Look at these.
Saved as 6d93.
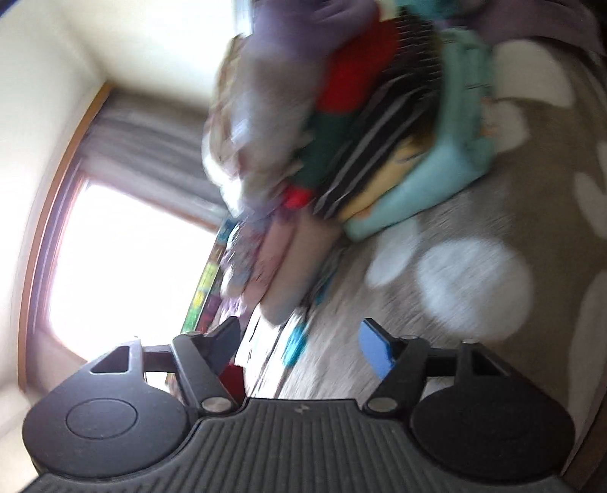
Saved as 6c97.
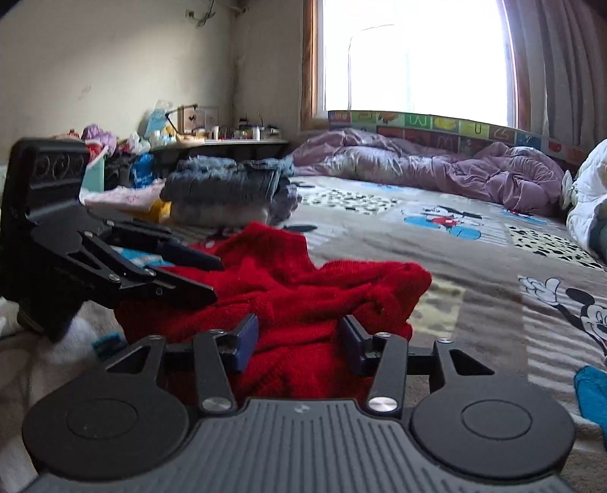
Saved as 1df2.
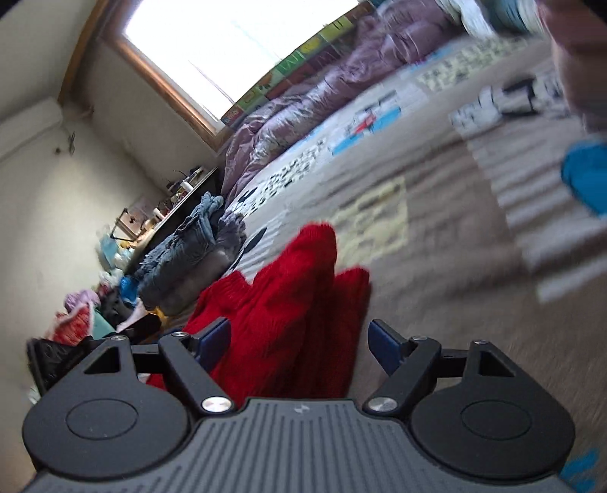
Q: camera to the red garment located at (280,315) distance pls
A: 15.3 centimeters
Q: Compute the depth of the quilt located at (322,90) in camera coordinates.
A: 121.3 centimeters
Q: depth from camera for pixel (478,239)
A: 16.5 centimeters
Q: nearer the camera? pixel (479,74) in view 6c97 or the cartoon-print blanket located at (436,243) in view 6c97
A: the cartoon-print blanket located at (436,243) in view 6c97
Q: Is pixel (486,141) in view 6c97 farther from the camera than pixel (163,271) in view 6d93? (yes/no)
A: no
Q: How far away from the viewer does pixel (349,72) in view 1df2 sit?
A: 113.9 centimeters
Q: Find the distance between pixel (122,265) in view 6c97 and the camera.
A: 15.5 centimeters
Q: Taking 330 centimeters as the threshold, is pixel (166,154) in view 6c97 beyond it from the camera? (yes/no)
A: no
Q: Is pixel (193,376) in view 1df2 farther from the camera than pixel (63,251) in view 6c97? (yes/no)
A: no
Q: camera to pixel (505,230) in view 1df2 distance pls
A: 15.0 centimeters
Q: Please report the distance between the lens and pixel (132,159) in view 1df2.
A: 219.7 centimeters
